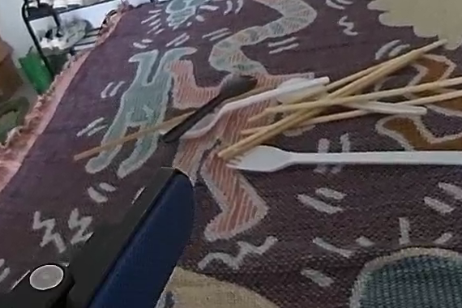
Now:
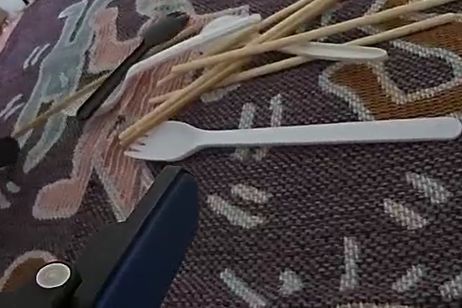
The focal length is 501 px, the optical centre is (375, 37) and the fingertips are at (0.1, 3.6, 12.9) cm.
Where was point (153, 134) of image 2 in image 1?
[248, 154]
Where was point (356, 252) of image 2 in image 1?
[407, 225]
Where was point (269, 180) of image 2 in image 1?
[344, 185]
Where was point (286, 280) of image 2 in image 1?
[361, 241]
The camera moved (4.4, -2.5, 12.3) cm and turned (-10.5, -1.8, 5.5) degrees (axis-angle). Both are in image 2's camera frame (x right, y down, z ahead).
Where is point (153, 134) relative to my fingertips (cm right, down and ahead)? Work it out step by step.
In image 1: (248, 154)
Lens distortion: too large to triangulate
Estimated depth ≈ 25.5 cm
Right of the camera ≈ -12.3 cm
Down from the camera ≈ 5.4 cm
From the fingertips = (right, down, depth) - fingertips = (-12.3, 5.4, 25.5) - (0.1, 3.6, 12.9) = (-12.4, 1.8, 12.6) cm
If I closed now, would that point be between the fingertips? no
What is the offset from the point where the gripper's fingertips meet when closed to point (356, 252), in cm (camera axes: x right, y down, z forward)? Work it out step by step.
In image 1: (407, 225)
Lens distortion: noticeable, but triangulation still works here
Without the rotation = (407, 225) rotated by (10.5, 1.8, -5.5) degrees = (434, 122)
Parallax in y = 122 - 252 = -130 px
Pixels from centre = 122 - 37 = 85 px
Depth = (focal length · move down - pixels from centre · move ahead) / parallax = (501 · (-2.5) - 85 · 12.3) / (-130) = (-1252.5 - 1045.5) / (-130) = -2298 / (-130) = 17.7 cm
Right of the camera ≈ -0.7 cm
Down from the camera ≈ 8.1 cm
From the fingertips = (right, down, depth) - fingertips = (-0.7, 8.1, 17.7) - (0.1, 3.6, 12.9) = (-0.8, 4.5, 4.8) cm
If I closed now, would that point be between the fingertips? no
